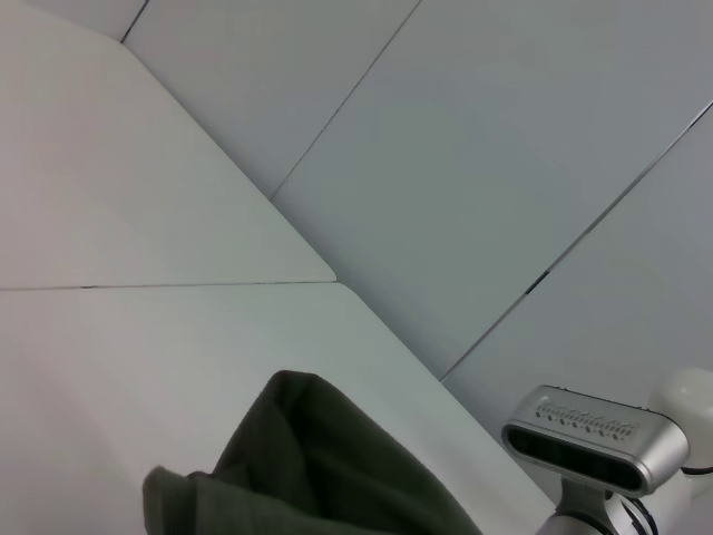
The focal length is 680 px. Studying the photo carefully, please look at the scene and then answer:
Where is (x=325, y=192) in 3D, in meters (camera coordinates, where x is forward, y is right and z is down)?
(1.058, -0.036, -0.125)

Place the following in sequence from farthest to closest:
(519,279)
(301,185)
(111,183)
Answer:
(301,185), (519,279), (111,183)

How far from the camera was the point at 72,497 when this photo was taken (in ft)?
1.292

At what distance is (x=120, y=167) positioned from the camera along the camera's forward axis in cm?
79.6

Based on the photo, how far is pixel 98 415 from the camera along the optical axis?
1.503ft

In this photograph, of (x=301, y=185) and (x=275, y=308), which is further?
(x=301, y=185)

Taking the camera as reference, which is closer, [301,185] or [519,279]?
[519,279]

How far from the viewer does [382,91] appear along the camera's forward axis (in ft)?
3.311

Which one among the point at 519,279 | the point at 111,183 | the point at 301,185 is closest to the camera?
the point at 111,183

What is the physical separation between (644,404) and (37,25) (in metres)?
0.980

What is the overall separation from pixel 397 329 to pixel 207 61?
1.797 feet

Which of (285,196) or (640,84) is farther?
(285,196)

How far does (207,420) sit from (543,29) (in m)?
0.682

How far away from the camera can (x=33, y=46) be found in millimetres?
916

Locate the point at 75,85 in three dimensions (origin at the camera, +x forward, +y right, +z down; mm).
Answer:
(904, -361, -247)

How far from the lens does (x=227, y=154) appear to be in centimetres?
113.0

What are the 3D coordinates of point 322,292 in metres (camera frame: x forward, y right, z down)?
(0.912, -0.036, 0.027)

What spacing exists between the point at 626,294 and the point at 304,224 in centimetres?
48.1

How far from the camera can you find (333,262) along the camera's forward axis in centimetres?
105.4

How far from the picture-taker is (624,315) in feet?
2.871

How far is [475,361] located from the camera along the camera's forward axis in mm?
965

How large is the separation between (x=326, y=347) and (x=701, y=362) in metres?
0.460

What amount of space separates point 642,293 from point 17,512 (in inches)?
29.44
